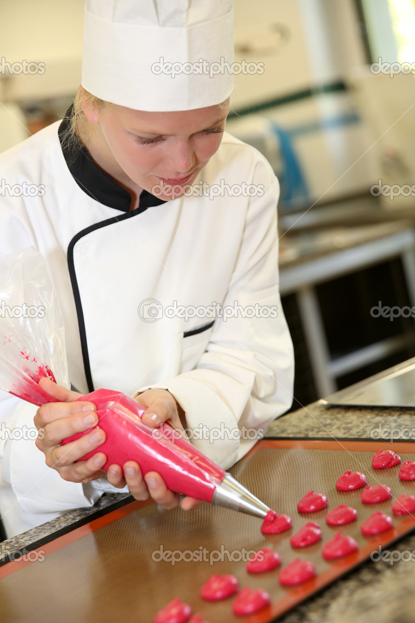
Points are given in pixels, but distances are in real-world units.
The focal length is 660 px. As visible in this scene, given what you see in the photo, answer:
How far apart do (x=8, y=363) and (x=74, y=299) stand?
21cm

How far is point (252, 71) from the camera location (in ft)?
11.2

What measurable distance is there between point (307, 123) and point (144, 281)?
111 inches

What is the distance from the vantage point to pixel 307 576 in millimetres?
652

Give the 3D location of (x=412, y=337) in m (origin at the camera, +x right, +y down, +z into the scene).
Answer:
(0.89, 0.11, 2.88)

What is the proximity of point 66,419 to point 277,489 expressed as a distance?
0.99 feet

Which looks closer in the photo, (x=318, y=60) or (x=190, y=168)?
(x=190, y=168)

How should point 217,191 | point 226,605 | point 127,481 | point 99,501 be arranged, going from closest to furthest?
point 226,605 < point 127,481 < point 99,501 < point 217,191

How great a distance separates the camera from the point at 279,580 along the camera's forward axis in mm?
663

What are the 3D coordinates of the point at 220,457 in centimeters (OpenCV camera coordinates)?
(2, 22, 101)

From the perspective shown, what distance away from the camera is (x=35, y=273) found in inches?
37.9

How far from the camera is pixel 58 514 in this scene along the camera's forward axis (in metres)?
1.01

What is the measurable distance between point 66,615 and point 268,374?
1.89 ft

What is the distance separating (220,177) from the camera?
1220 millimetres

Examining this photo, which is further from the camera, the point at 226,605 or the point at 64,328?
the point at 64,328

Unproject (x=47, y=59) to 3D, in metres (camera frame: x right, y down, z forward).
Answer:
(-0.81, -1.28, 3.34)

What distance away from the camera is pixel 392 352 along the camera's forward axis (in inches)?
111

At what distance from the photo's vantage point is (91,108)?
3.42ft

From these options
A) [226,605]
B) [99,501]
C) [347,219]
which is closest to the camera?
[226,605]

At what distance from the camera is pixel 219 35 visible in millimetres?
1001

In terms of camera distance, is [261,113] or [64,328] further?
[261,113]

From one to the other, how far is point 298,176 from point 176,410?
2844mm

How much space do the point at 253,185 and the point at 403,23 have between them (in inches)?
105
